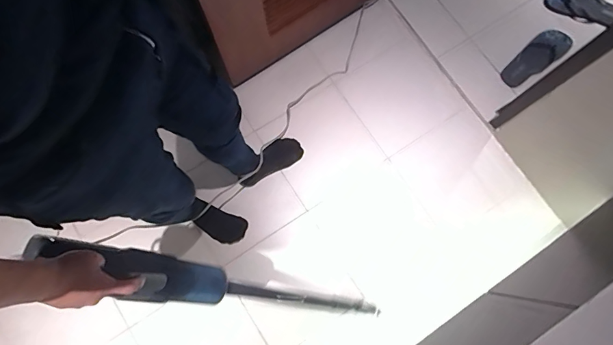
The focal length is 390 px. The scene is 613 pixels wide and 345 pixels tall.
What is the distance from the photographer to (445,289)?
3.567 feet

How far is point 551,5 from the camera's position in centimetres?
132.4

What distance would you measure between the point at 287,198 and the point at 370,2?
2.325ft

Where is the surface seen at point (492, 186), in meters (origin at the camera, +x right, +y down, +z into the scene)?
(0.562, 0.042, 1.194)

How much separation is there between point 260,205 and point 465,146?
0.664 metres

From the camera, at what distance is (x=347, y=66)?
130.3cm

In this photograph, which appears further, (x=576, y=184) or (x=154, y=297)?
(x=576, y=184)

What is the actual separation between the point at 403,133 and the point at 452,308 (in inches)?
21.04

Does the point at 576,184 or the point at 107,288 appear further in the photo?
the point at 576,184

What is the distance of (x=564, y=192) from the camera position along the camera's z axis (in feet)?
3.948

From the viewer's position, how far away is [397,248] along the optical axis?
1.153 meters

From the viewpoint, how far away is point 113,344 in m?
1.090

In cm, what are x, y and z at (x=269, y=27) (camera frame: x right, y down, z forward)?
(-10.2, -39.9, 108.3)

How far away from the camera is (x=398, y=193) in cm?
119.6

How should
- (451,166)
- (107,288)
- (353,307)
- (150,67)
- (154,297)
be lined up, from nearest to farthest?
1. (150,67)
2. (107,288)
3. (154,297)
4. (353,307)
5. (451,166)

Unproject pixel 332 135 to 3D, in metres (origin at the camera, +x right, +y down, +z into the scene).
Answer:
(0.083, -0.115, 1.240)

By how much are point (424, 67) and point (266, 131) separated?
1.847 ft

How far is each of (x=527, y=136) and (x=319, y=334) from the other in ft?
2.885

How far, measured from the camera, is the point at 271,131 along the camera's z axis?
48.29 inches

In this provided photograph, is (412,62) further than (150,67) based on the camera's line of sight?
Yes

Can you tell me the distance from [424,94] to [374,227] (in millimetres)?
471

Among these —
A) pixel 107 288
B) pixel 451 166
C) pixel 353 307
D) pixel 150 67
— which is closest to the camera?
pixel 150 67

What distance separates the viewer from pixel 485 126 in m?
1.241
